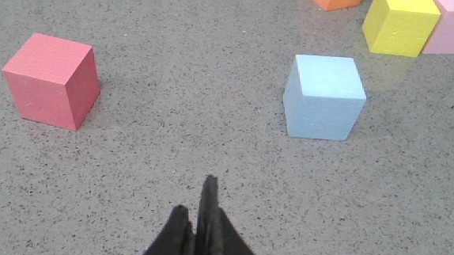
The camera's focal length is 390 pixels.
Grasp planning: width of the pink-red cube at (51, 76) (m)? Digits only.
0.094
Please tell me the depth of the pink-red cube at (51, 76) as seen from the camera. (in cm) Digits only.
34.5
